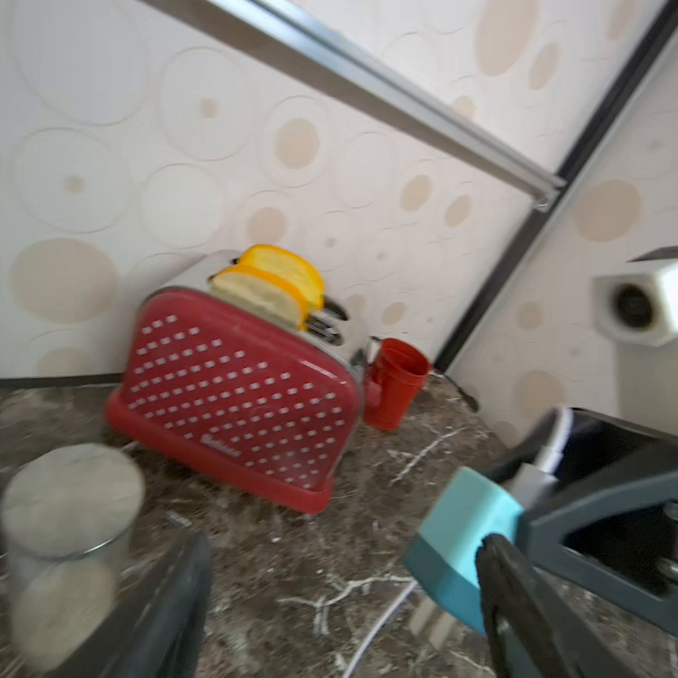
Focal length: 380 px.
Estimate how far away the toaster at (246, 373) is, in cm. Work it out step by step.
Physical size ≈ 23.8 cm
Edges: (134, 328), (359, 418)
Size in the image = √((359 - 134)² + (418 - 328)²) = 242 px
Distance = focal length · physical size / size in the image = 380 · 23.8 / 242 = 37.4 cm
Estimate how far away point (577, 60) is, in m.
0.596
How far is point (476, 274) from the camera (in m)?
0.826
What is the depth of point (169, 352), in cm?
37.5
